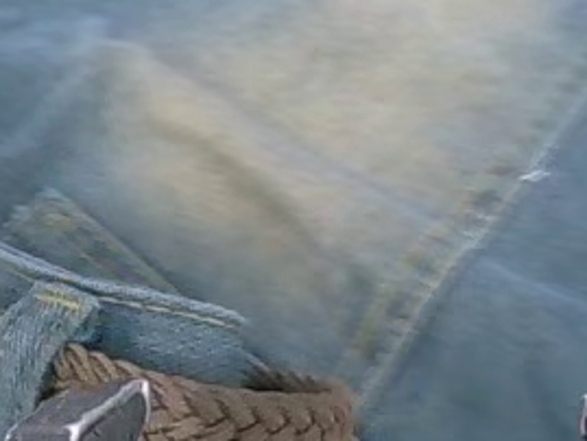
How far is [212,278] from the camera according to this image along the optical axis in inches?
8.04

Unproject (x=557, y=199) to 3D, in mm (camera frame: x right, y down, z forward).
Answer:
(69, -5, 222)

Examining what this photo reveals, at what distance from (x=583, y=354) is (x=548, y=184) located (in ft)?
0.159

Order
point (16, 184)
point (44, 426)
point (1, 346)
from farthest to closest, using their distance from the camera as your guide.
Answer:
point (16, 184) > point (1, 346) > point (44, 426)

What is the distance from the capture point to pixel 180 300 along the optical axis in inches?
6.95

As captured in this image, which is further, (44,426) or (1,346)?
(1,346)

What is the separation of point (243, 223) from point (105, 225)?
3.3cm

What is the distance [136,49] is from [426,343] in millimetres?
119

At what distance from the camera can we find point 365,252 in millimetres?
211

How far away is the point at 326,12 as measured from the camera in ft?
0.862

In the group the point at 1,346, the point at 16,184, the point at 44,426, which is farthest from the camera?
the point at 16,184

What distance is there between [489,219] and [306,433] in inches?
3.49

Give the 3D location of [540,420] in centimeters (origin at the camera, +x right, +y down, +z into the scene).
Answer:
(5.6, 4.6, 19.1)

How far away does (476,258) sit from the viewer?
0.695 feet

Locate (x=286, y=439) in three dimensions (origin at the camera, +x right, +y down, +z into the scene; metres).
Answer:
(-0.001, 0.040, 0.153)

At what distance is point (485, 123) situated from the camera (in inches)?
9.40

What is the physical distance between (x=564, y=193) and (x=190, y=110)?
0.332ft

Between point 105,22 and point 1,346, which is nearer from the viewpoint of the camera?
point 1,346

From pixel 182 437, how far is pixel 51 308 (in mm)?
39

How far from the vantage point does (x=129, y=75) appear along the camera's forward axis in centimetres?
24.3

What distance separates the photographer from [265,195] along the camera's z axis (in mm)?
221

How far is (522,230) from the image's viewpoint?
217mm
